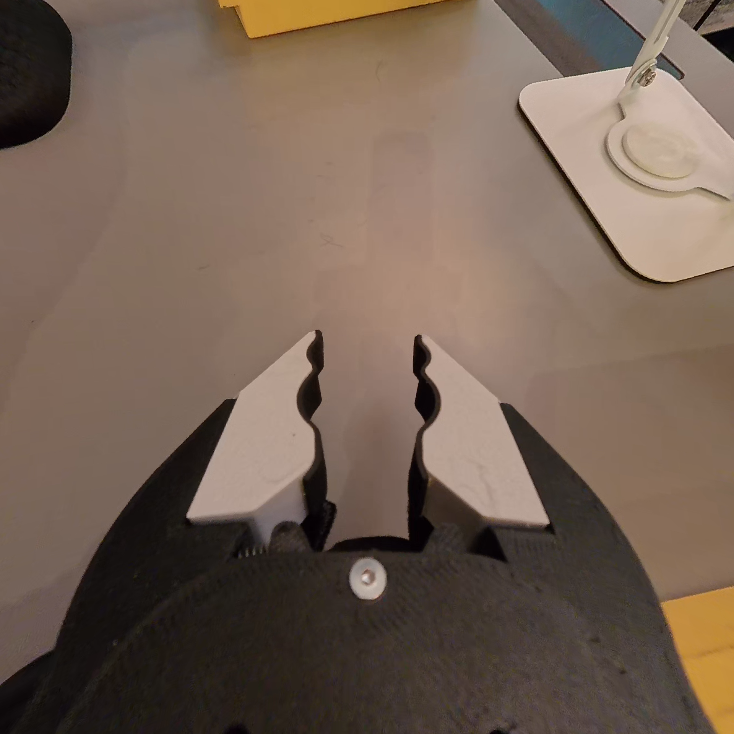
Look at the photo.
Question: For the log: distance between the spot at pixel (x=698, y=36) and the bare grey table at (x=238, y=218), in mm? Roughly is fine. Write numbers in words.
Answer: Five hundred twenty-six millimetres

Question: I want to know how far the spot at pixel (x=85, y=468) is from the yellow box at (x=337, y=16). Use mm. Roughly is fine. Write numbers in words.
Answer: Four hundred fifty-nine millimetres

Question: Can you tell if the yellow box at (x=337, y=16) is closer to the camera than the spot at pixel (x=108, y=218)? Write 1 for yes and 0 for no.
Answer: 0

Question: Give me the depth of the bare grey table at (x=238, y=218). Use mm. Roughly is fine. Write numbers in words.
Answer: Two hundred thirty-seven millimetres

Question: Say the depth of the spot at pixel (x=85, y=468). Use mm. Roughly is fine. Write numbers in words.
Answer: One hundred seventy-six millimetres

